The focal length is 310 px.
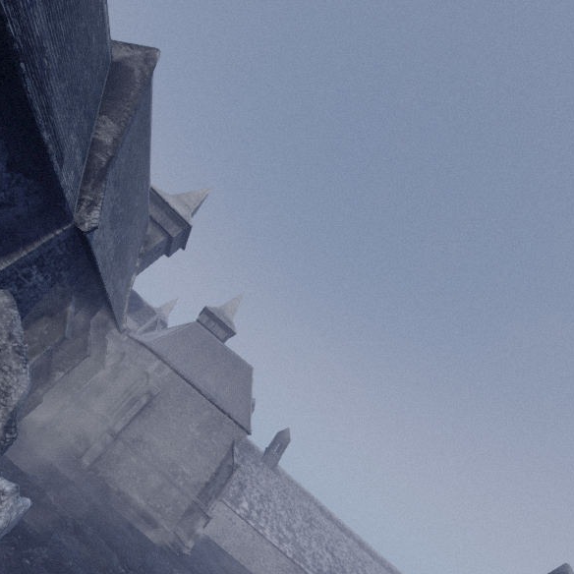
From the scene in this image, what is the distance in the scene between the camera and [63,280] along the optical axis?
10045mm

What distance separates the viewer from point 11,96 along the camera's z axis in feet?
17.3

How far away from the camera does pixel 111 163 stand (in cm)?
923

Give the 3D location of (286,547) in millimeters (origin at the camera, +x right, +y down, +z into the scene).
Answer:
(-125, 25913, 31622)

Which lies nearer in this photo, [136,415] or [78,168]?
[78,168]

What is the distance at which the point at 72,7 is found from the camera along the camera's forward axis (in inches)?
251

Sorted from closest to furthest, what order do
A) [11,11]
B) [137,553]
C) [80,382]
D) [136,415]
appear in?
1. [11,11]
2. [137,553]
3. [80,382]
4. [136,415]

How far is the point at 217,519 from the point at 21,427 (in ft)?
69.5

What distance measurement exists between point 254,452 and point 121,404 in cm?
2172

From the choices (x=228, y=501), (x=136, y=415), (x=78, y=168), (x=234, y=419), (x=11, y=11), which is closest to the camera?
(x=11, y=11)

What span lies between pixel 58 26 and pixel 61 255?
18.1 ft

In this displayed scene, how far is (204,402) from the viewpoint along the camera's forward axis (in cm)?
2286

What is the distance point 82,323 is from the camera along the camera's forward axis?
1442cm

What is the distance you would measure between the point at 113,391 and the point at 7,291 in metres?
16.2

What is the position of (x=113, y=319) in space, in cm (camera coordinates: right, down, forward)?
(-959, 180, 1710)

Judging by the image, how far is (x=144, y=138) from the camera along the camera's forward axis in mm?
13591

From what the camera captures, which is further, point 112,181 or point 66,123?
point 112,181

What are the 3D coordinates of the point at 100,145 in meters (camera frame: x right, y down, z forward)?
(-5.61, -4.24, 9.23)

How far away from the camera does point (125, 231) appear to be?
1474cm

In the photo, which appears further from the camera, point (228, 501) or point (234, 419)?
point (228, 501)

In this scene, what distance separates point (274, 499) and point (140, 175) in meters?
35.7

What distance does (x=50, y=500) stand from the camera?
1268 cm

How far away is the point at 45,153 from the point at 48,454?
57.3ft
